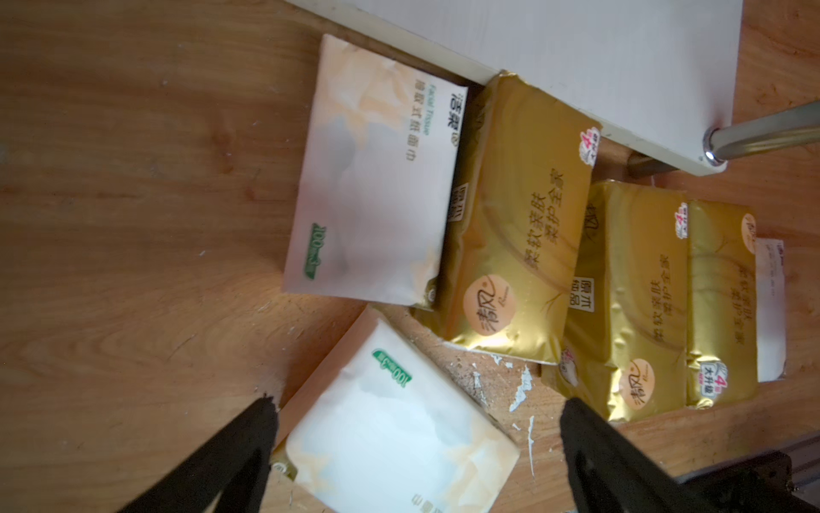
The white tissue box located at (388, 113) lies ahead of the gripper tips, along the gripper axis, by 11 centimetres.
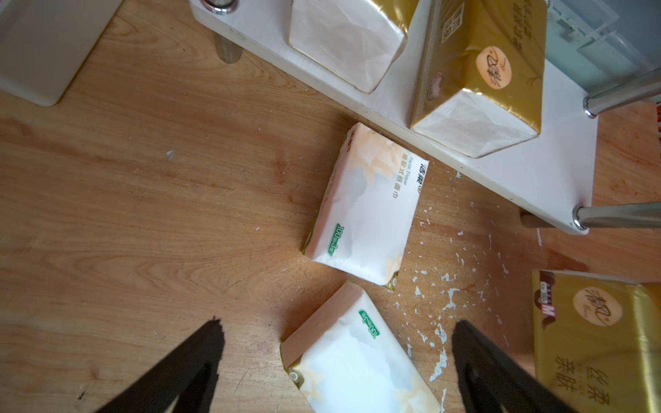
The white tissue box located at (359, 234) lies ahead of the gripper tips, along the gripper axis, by 11 centimetres.
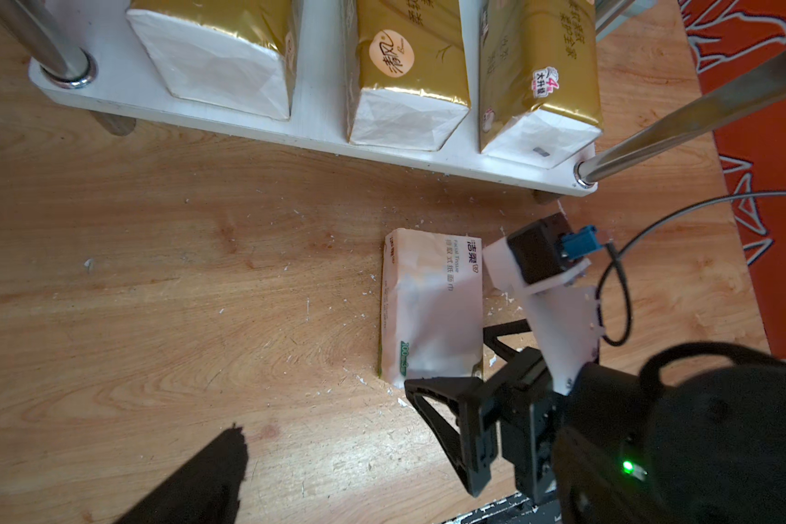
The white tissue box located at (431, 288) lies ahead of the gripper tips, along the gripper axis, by 19 centimetres.
